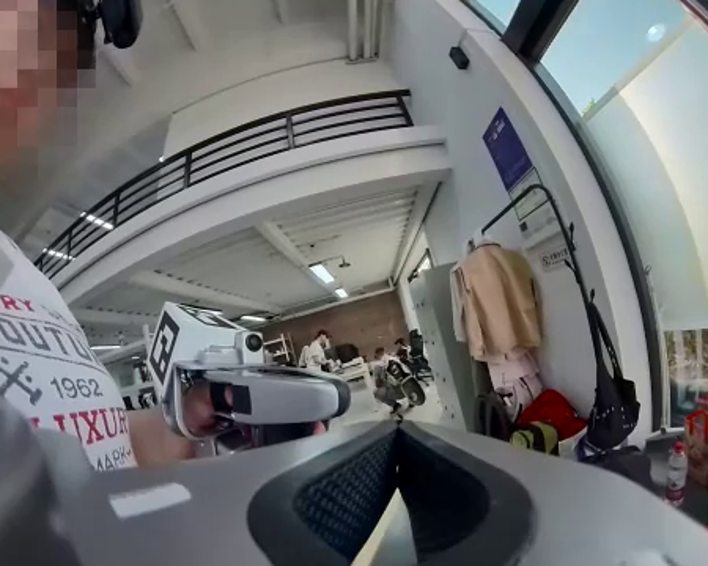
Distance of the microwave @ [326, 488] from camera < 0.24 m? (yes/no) no microwave visible
Between point [307, 313] and point [227, 334], what's the distance (m)? 6.457 m
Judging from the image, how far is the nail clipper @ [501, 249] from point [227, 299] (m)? nail clipper not found
Does the bag @ [608, 407] lie farther from the camera than point [532, 217]? (yes/no) no
